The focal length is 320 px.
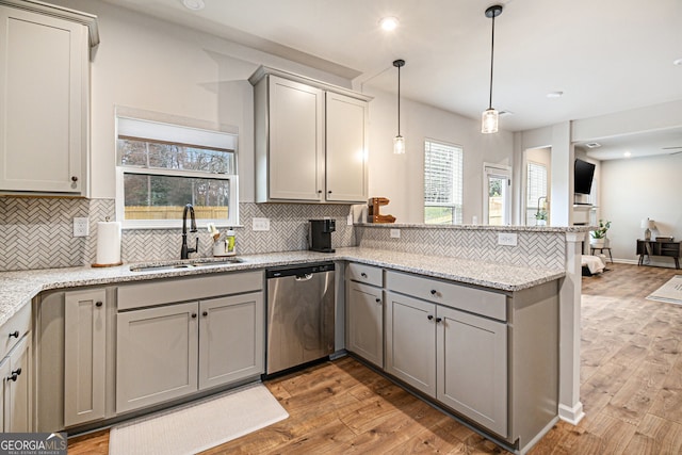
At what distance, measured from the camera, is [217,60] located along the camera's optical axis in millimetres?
2855

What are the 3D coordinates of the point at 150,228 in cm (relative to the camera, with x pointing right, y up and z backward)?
(-151, -1, -255)

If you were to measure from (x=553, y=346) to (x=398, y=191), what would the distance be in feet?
8.61

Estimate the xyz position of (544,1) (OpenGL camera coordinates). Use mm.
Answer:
(1497, 1666, -2371)

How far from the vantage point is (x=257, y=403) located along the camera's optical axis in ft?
7.34

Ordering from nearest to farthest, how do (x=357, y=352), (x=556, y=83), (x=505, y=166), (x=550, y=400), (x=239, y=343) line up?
(x=550, y=400) < (x=239, y=343) < (x=357, y=352) < (x=556, y=83) < (x=505, y=166)

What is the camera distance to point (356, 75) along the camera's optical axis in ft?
11.9

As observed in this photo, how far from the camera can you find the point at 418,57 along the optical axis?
10.5 ft

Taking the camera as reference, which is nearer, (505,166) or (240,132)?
(240,132)

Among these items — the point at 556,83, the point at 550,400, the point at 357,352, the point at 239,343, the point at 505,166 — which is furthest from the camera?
the point at 505,166

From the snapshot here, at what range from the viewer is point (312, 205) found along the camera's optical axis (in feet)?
11.3

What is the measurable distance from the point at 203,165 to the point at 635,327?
4980mm

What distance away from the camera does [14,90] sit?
6.16ft

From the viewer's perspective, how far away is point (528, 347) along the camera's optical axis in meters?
1.78

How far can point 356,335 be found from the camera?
2811 millimetres

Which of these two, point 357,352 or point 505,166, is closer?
point 357,352

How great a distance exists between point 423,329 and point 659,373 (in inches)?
85.6

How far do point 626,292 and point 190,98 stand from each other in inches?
271

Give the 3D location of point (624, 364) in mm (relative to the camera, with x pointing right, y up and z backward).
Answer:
(2474, -1197, -2801)

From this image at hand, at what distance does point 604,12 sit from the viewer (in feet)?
8.18

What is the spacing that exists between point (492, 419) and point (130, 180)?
3.00 meters

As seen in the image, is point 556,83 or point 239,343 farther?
point 556,83

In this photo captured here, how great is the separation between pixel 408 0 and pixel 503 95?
8.27 ft
